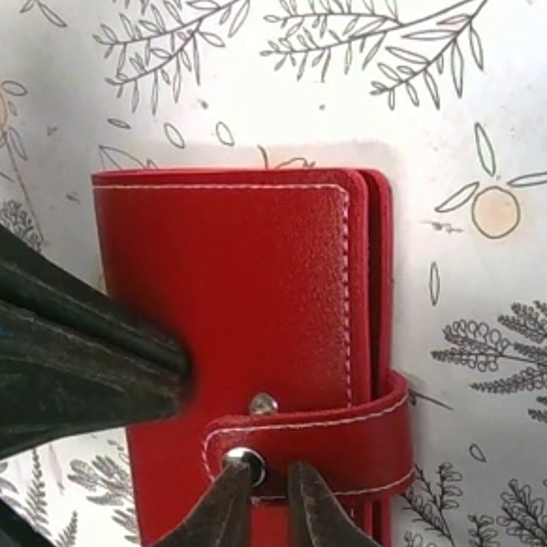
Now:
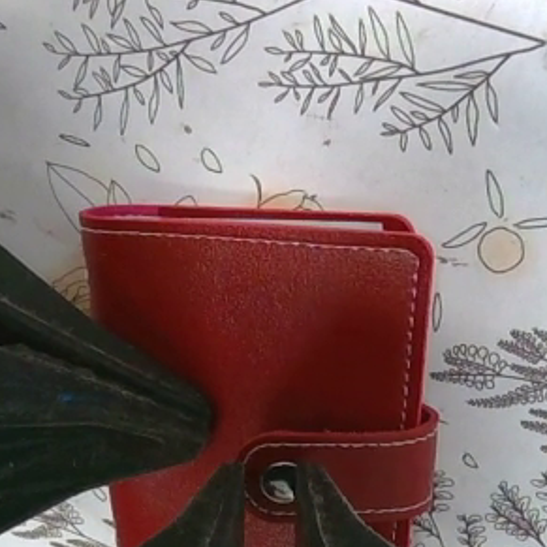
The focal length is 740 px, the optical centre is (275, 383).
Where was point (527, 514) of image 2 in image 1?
[541, 520]
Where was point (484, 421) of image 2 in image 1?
[489, 409]
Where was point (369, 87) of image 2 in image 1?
[357, 45]
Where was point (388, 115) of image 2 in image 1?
[376, 73]
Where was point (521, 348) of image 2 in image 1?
[523, 325]
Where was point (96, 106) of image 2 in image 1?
[134, 89]
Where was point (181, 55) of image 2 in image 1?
[196, 33]
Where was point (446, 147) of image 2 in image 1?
[433, 101]
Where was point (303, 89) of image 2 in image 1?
[298, 54]
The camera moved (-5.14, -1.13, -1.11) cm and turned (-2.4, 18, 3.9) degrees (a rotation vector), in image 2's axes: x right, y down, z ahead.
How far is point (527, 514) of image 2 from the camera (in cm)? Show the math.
Same point in image 1: (541, 520)
Lens distortion: small
Corrected for the turn = (541, 520) rotated by (2.4, -18, -3.9) degrees = (304, 471)
Parallax in x = 304 − 527 = -223 px
Pixels from centre = 304 − 275 = 29 px
Depth = (focal length × move right − pixels from centre × move ahead) / parallax = (740 × (-5.14) − 29 × (-1.11)) / (-223) = (-3803.6 − (-32.19)) / (-223) = -3771.41 / (-223) = 16.9 cm
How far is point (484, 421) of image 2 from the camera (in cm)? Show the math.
Same point in image 1: (489, 409)
Lens distortion: small
Corrected for the turn = (489, 409) rotated by (2.4, -18, -3.9) degrees = (251, 371)
Parallax in x = 251 − 484 = -233 px
Pixels from centre = 251 − 275 = -24 px
Depth = (focal length × move right − pixels from centre × move ahead) / parallax = (740 × (-5.14) − (-24) × (-1.11)) / (-233) = (-3803.6 − 26.64) / (-233) = -3830.24 / (-233) = 16.4 cm
